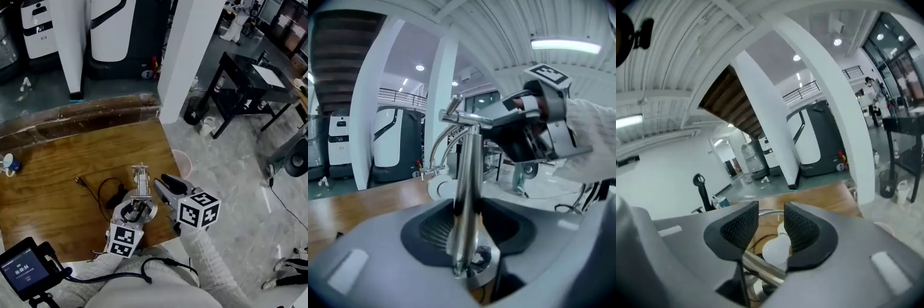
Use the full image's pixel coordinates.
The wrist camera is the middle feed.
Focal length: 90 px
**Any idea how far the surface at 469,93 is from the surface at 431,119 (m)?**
5.96 m

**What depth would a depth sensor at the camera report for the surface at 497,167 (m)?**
1.92 m

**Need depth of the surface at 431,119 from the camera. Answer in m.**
0.94 m

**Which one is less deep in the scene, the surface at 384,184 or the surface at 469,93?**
The surface at 384,184

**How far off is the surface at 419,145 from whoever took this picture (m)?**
1.23 m

